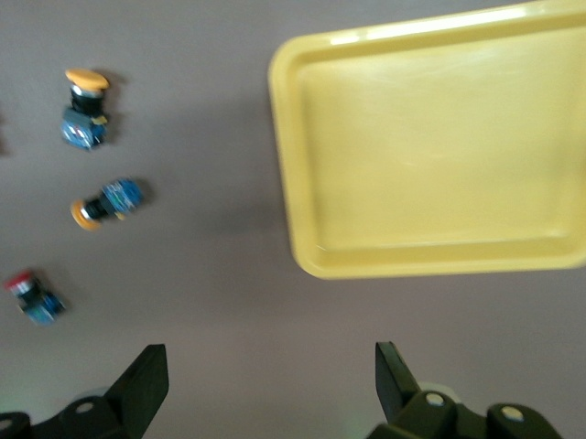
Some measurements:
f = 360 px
Should a planner that only sees the right half of the picture be able to grasp the yellow tray at 432,134?

yes

Would swinging the camera right bring the yellow button at 90,81 closer to the middle of the image?

no

Would the yellow button at 90,81 be cut away before the middle if you cropped the photo bit by bit from its left side?

yes

